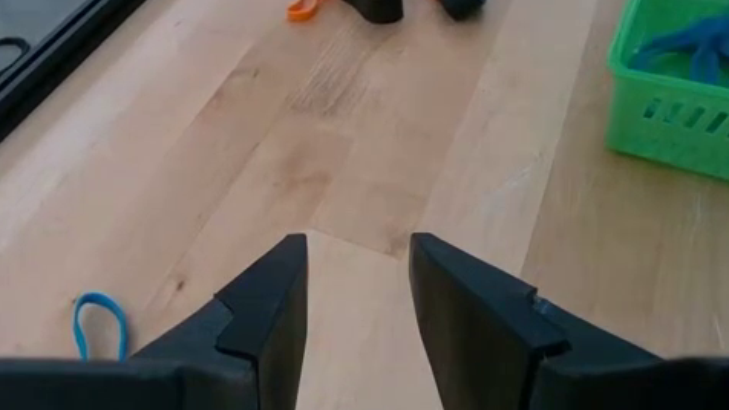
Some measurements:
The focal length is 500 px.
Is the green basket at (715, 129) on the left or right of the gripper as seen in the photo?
Right.
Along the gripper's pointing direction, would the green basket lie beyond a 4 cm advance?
Yes.
